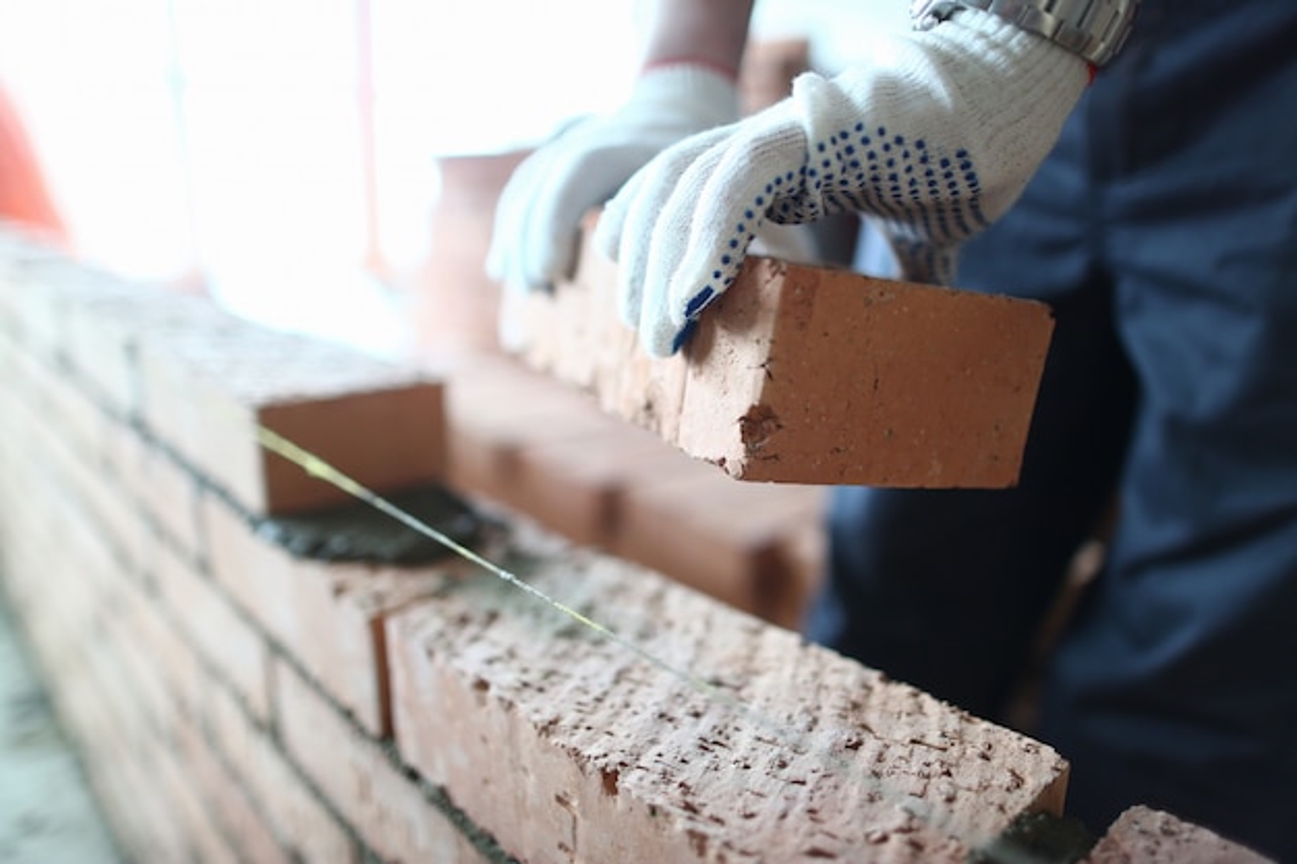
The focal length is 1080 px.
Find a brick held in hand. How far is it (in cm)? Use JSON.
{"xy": [815, 376], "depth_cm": 40.5}
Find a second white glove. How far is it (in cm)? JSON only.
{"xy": [848, 156], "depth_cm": 40.2}
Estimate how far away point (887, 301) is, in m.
0.41
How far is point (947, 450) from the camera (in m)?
0.45
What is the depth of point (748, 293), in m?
0.40
